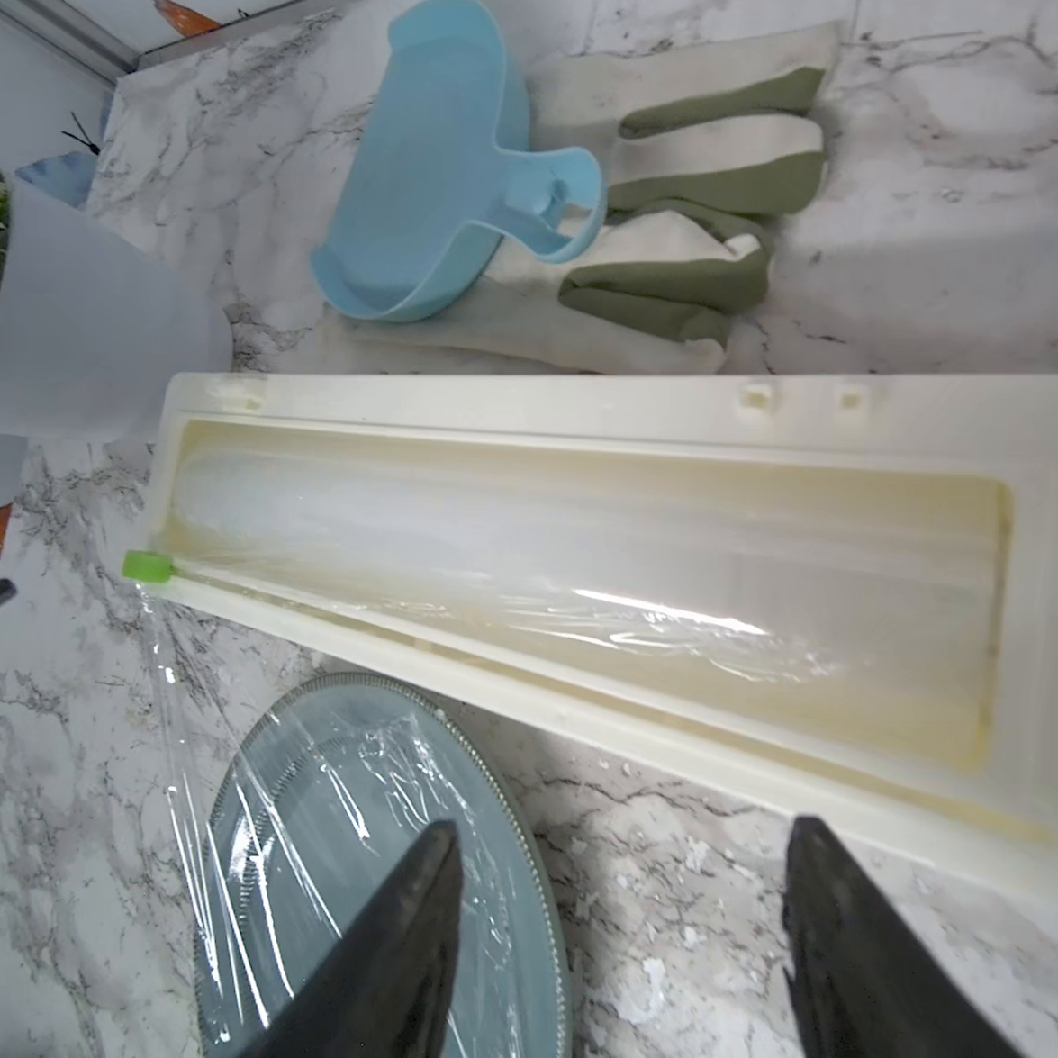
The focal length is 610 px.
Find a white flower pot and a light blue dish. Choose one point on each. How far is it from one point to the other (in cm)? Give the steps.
White flower pot: pixel (101, 321), depth ≈ 31.2 cm
Light blue dish: pixel (449, 182), depth ≈ 29.3 cm
Offset in the image plane ≈ 19.4 cm
Depth offset = 31.2 - 29.3 = 1.9 cm
Distance = √(offset in the image plane² + depth offset²) = √(19.4² + 1.9²) = 19.5 cm
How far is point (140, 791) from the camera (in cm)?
37.7
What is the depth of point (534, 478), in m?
0.18
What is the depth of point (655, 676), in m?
0.15
